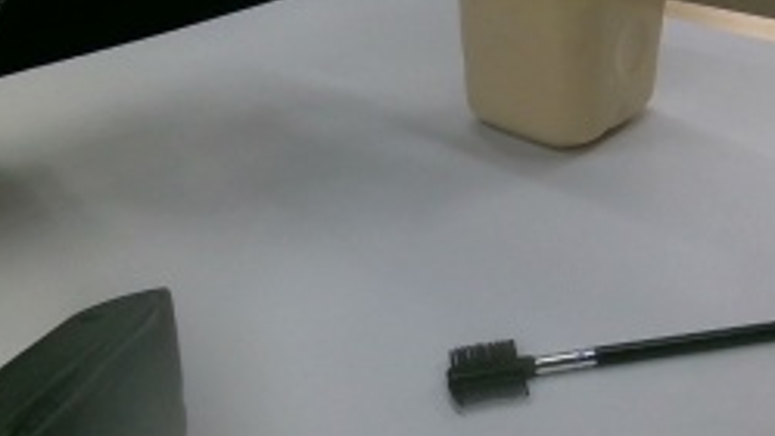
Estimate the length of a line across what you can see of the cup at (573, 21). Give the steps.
True size ≈ 9.7 cm
Endpoints: (462, 21), (661, 21)
Size in pixels = 661 - 462 = 199 px
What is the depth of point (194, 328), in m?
0.261
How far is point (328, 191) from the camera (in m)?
0.335
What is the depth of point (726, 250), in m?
0.270
